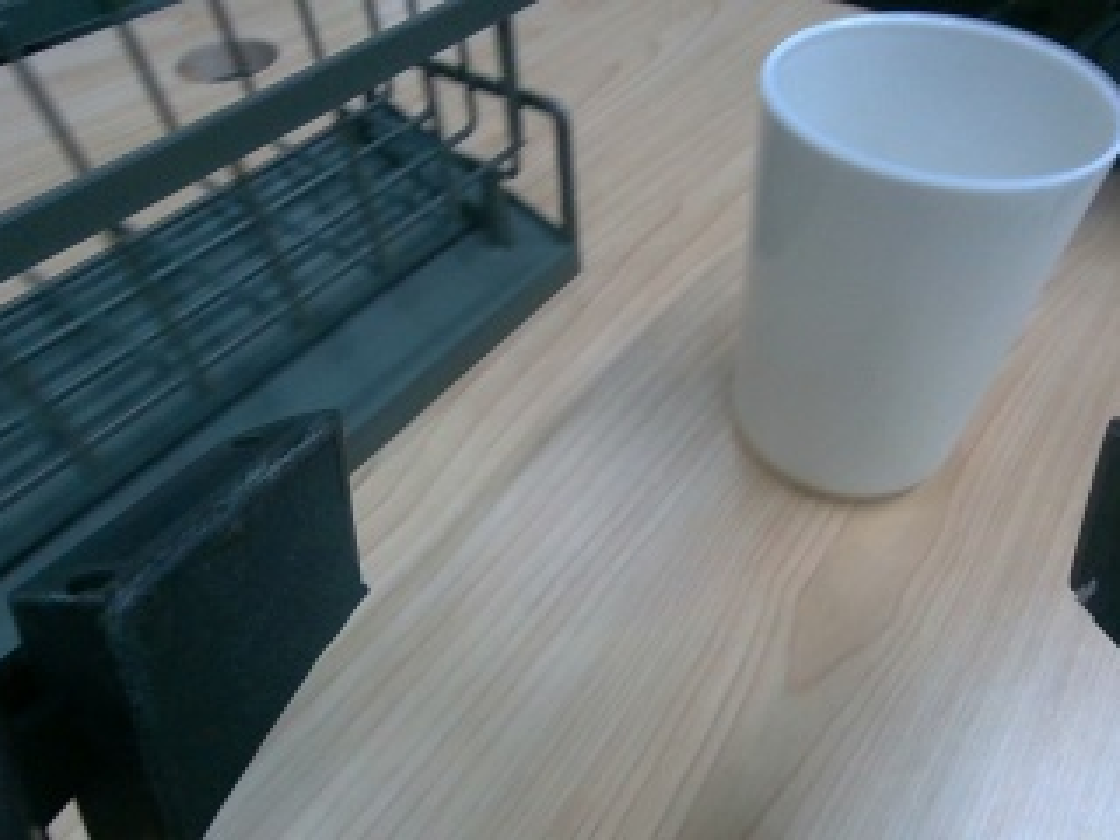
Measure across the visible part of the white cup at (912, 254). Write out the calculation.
Real span ≈ 6.7 cm
Endpoints: (758, 170), (1028, 318)
Span in pixels = √((1028 − 758)² + (318 − 170)²) = 308 px
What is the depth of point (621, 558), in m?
0.20
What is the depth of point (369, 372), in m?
0.22
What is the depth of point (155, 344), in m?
0.21
